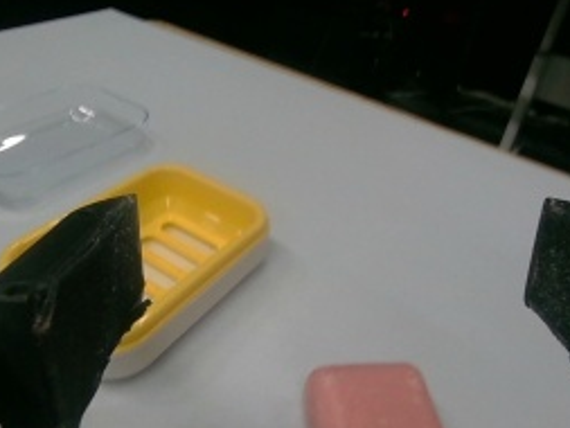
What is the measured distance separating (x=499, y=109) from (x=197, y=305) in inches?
76.93

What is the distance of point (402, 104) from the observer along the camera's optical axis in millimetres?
1821

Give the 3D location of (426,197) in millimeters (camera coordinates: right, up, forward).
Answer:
(111, 13, 384)

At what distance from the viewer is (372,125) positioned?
0.474 m

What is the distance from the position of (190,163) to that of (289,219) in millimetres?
101

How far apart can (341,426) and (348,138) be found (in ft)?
0.979

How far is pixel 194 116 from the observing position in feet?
1.496

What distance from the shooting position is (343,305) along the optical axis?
286mm

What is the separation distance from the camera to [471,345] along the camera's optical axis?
0.272 m

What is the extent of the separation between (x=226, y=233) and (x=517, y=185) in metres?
0.258

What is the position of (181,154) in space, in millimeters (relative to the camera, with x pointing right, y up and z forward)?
(-85, 49, 399)

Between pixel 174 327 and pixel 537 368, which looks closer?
pixel 174 327

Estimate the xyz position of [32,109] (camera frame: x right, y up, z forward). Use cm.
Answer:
(-22.3, 9.3, 42.9)

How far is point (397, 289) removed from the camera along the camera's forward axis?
302mm

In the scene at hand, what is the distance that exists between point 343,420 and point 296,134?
29.2 cm

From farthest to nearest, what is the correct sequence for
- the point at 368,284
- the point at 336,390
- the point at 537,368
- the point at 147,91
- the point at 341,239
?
the point at 147,91, the point at 341,239, the point at 368,284, the point at 537,368, the point at 336,390

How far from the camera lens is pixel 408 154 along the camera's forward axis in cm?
43.6

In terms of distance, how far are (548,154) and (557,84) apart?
30.5 centimetres

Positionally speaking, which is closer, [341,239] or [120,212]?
[120,212]

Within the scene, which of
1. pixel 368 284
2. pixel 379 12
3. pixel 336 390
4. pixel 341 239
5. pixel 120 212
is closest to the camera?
pixel 120 212

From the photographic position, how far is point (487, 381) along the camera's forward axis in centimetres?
25.5

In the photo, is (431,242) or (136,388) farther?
(431,242)

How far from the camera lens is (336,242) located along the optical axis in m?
0.331
